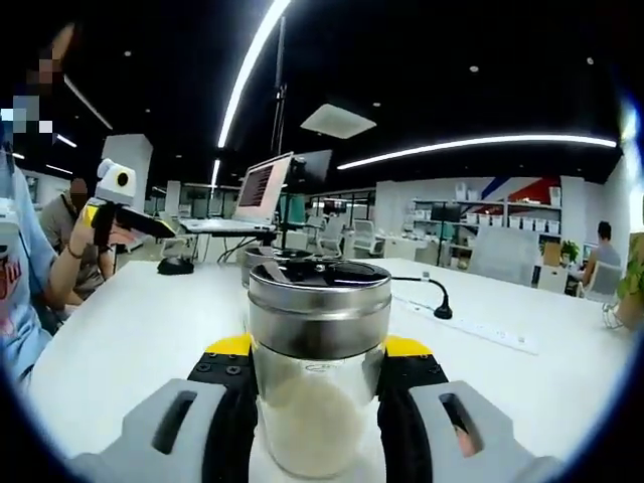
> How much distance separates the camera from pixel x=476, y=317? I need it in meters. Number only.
0.315
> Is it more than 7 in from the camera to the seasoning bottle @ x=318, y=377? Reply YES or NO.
NO
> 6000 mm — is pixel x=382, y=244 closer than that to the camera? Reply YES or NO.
YES
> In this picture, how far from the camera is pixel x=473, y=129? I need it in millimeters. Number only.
2572
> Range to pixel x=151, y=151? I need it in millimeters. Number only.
3432
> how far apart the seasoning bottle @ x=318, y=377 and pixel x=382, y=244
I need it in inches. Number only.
152.5
